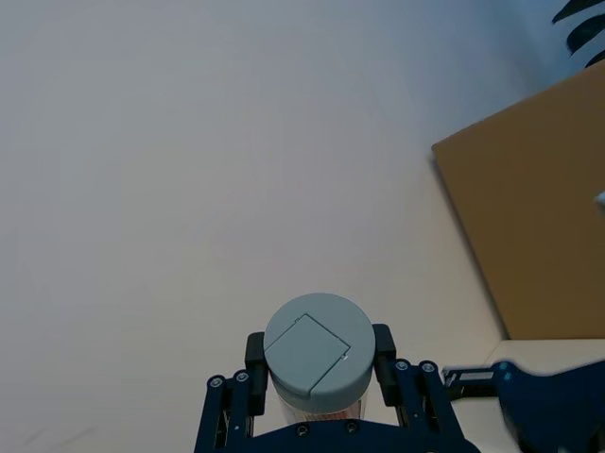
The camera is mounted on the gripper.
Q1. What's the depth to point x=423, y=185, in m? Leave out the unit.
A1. 0.869

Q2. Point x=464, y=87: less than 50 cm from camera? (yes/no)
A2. No.

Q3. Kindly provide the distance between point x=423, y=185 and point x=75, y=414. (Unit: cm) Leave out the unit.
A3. 76.5

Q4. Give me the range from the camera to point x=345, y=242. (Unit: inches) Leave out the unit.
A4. 26.9

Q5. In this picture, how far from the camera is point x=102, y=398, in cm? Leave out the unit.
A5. 41.4

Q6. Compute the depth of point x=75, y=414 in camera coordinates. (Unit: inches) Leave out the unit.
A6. 15.6

